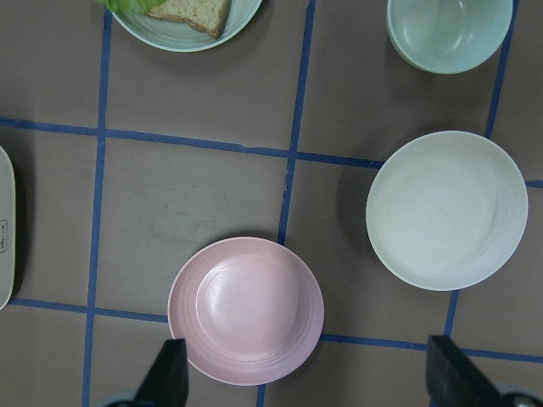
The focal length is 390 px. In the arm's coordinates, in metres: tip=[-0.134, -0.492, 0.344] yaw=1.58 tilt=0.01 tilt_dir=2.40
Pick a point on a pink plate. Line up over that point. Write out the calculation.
Pink plate: at (246, 309)
Where the gripper would land: (282, 220)
Gap right in the image ≈ -0.050 m
Gap up in the image ≈ -0.120 m
Image right, in the arm's axes = (cos(yaw), sin(yaw)) = (cos(1.58), sin(1.58)) = (-0.009, 1.000)
Image up, in the arm's axes = (-sin(yaw), cos(yaw)) = (-1.000, -0.009)
Move = gap right * image right + gap up * image up = -0.050 * (-0.009, 1.000) + (-0.120) * (-1.000, -0.009) = (0.120, -0.049) m
New position = tip + move = (-0.134, -0.492) + (0.120, -0.049) = (-0.014, -0.541) m
Length of the move = sqrt(0.120^2 + (-0.049)^2) = 0.130 m
Lined up before the move (within 0.02 m)? 0.130 >= 0.02, so no
